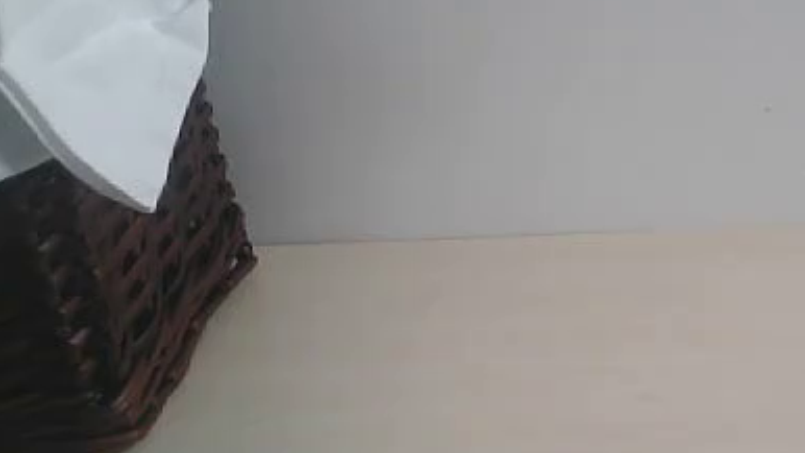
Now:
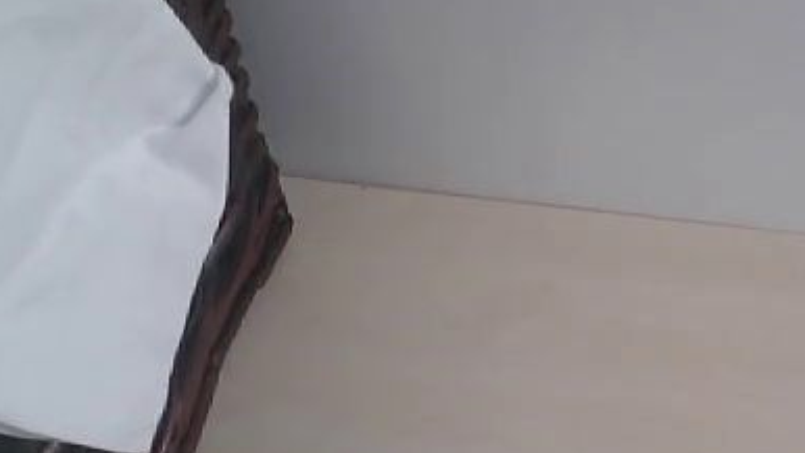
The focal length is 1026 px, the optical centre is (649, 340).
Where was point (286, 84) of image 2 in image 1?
[250, 157]
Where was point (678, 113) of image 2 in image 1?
[558, 134]
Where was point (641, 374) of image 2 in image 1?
[551, 319]
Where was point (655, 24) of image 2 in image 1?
[528, 57]
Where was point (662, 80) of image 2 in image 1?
[541, 106]
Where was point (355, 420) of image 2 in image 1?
[313, 366]
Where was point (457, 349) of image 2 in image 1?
[397, 322]
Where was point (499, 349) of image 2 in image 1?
[432, 318]
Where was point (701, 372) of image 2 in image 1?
[602, 314]
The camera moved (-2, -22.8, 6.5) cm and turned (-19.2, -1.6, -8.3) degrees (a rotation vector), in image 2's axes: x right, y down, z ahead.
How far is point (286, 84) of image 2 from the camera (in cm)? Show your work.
Same point in image 1: (250, 157)
Lens distortion: small
With the camera's turn undone = (250, 157) rotated by (19.2, 1.6, 8.3) degrees = (291, -296)
Parallax in y = -296 - 84 = -380 px
Pixels from centre = -296 - 340 = -636 px
Depth = (focal length * move down - pixels from centre * move ahead) / parallax = (1026 * (-22.8) - (-636) * 6.5) / (-380) = (-23392.8 - (-4134)) / (-380) = -19258.8 / (-380) = 50.7 cm
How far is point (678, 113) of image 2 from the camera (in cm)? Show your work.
Same point in image 1: (558, 134)
Lens distortion: small
With the camera's turn undone = (558, 134) rotated by (19.2, 1.6, 8.3) degrees = (639, -275)
Parallax in y = -275 - 113 = -388 px
Pixels from centre = -275 - 340 = -615 px
Depth = (focal length * move down - pixels from centre * move ahead) / parallax = (1026 * (-22.8) - (-615) * 6.5) / (-388) = (-23392.8 - (-3997.5)) / (-388) = -19395.3 / (-388) = 50.0 cm
